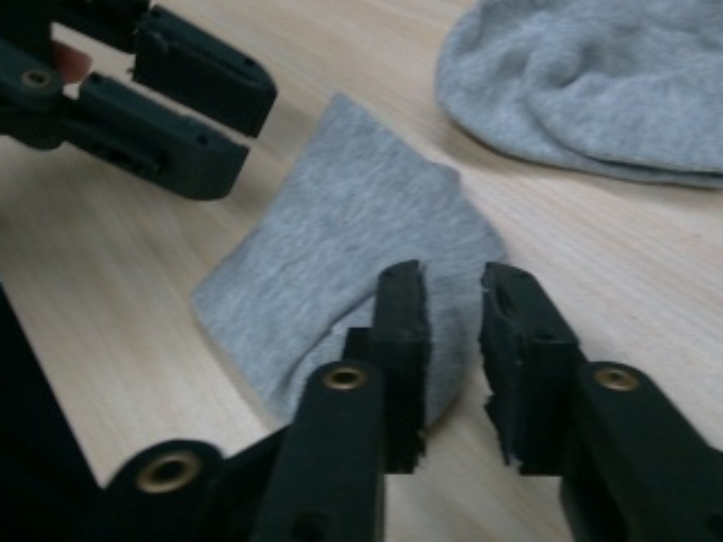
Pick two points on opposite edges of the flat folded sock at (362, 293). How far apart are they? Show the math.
True span ~ 8.1 cm
Edge pixels: (274, 417), (452, 169)
Span in pixels = sqrt((452 - 274)**2 + (417 - 169)**2) = 305 px
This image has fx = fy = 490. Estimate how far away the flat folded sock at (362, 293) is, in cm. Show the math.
Distance = focal length * true span / span in pixels = 490 * 8.1 / 305 = 13.0 cm
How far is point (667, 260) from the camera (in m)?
0.134
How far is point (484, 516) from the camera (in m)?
0.115
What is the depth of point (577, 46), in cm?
15.2
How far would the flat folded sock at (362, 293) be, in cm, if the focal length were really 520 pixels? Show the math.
Distance = focal length * true span / span in pixels = 520 * 8.1 / 305 = 13.8 cm
